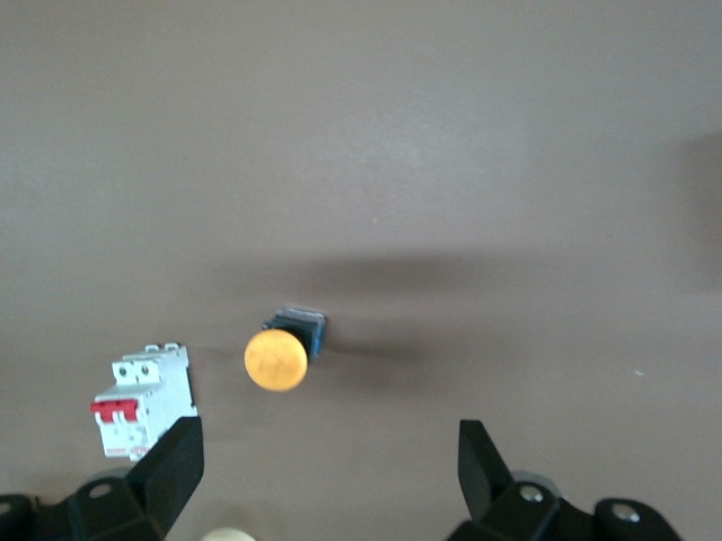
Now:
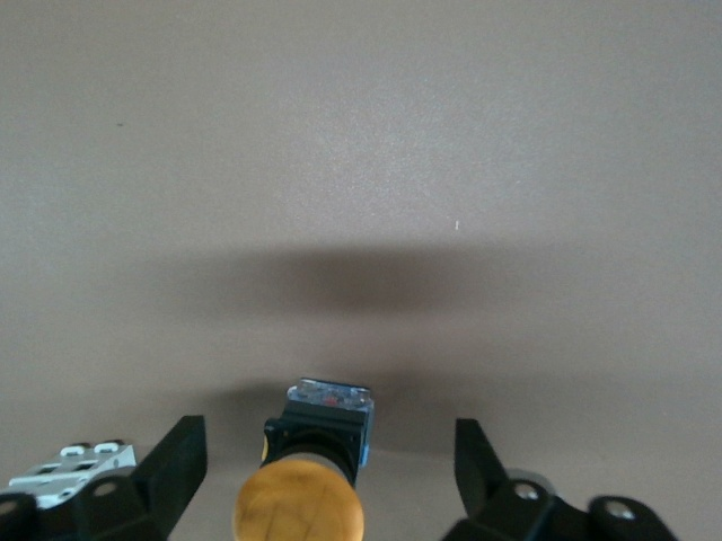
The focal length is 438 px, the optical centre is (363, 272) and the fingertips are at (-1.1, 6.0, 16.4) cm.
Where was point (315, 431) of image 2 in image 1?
[289, 327]
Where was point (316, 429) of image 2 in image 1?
[289, 328]
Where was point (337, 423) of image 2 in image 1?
[300, 325]
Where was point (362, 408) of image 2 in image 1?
[317, 321]
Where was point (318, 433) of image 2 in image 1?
[290, 327]
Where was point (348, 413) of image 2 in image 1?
[308, 323]
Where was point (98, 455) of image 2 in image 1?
[167, 351]
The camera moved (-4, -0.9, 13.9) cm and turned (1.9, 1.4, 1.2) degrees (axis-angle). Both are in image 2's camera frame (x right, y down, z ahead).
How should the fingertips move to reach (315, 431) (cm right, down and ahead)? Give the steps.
Match in image 1: (289, 327)
Lens distortion: small
Corrected for the turn = (289, 327) rotated by (-1.9, -1.4, -1.2) degrees = (279, 344)
Parallax in y = 344 - 431 = -87 px
Pixels from centre = 344 - 272 = 72 px
Depth = (focal length × move down - pixels from centre × move ahead) / parallax = (438 × (-0.9) - 72 × 13.9) / (-87) = (-394.2 - 1000.8) / (-87) = -1395 / (-87) = 16.0 cm
Right of the camera = (x - centre x) × depth / focal length = (315 - 363) × 16.0 / 438 = -1.8 cm
Down from the camera = (y - centre y) × depth / focal length = (431 - 272) × 16.0 / 438 = 5.8 cm
Offset = (right, down, depth) - fingertips = (-1.8, 5.8, 16.0) - (-1.1, 6.0, 16.4) = (-0.7, -0.2, -0.4) cm
Is that point where the fingertips would close? yes
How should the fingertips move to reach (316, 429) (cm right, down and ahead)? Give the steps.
Match in image 1: (289, 328)
Lens distortion: small
Corrected for the turn = (289, 328) rotated by (-1.9, -1.4, -1.2) degrees = (279, 345)
Parallax in y = 345 - 429 = -84 px
Pixels from centre = 345 - 272 = 73 px
Depth = (focal length × move down - pixels from centre × move ahead) / parallax = (438 × (-0.9) - 73 × 13.9) / (-84) = (-394.2 - 1014.7) / (-84) = -1408.9 / (-84) = 16.8 cm
Right of the camera = (x - centre x) × depth / focal length = (316 - 363) × 16.8 / 438 = -1.8 cm
Down from the camera = (y - centre y) × depth / focal length = (429 - 272) × 16.8 / 438 = 6.0 cm
Offset = (right, down, depth) - fingertips = (-1.8, 6.0, 16.8) - (-1.1, 6.0, 16.4) = (-0.7, 0.0, 0.4) cm
Is that point where the fingertips would close? yes
